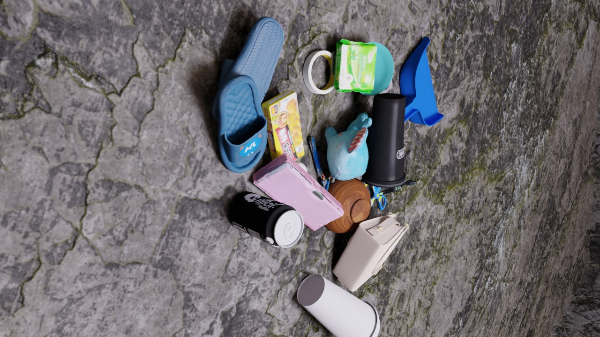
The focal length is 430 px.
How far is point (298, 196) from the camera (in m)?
0.912
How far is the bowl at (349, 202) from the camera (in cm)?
105.0
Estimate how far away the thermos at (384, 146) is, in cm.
101.9
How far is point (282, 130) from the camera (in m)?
0.871
